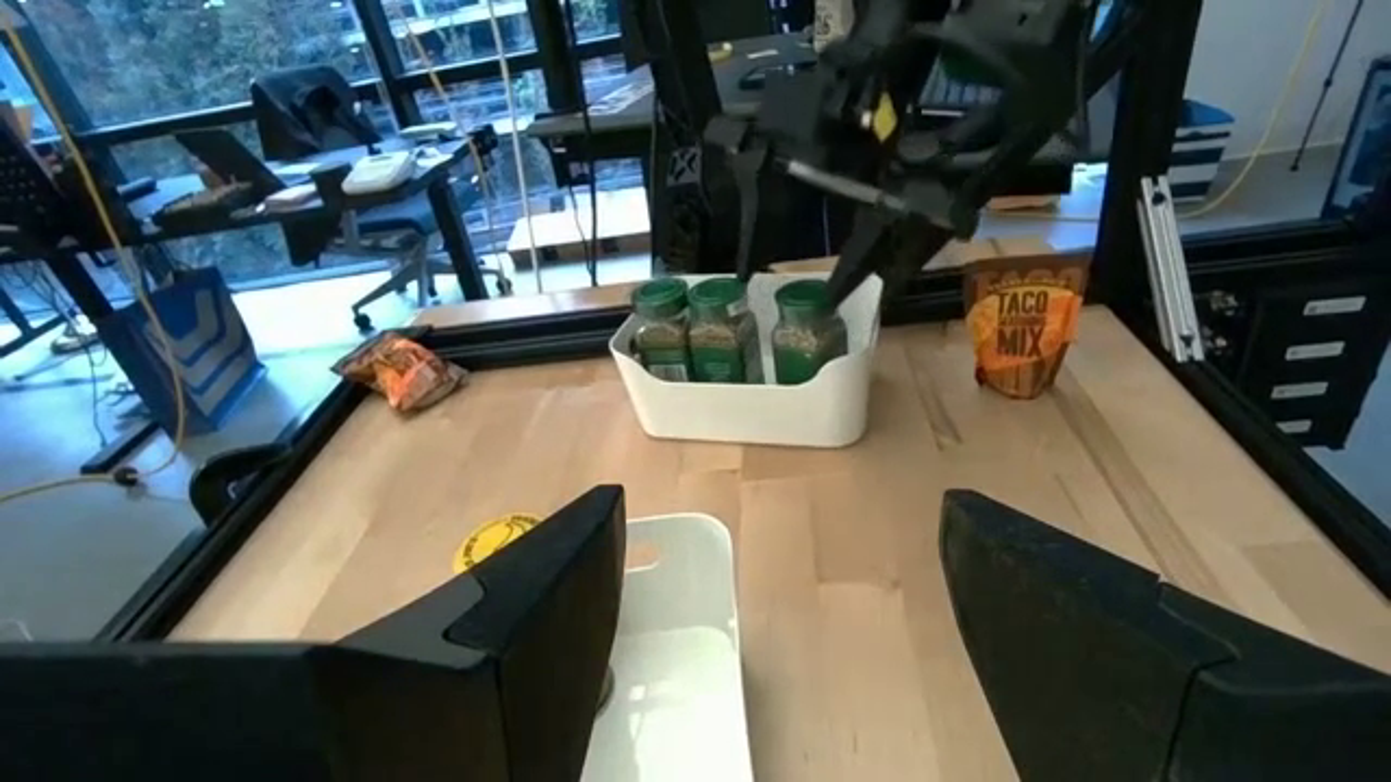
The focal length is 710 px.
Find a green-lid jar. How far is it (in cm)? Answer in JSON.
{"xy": [809, 333], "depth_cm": 49.1}
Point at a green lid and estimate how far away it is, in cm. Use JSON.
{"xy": [718, 292], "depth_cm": 51.6}
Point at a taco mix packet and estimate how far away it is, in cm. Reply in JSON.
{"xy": [1026, 289], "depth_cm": 49.1}
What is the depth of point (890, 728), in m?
0.336
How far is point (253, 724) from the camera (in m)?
0.035
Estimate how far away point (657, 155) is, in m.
0.618
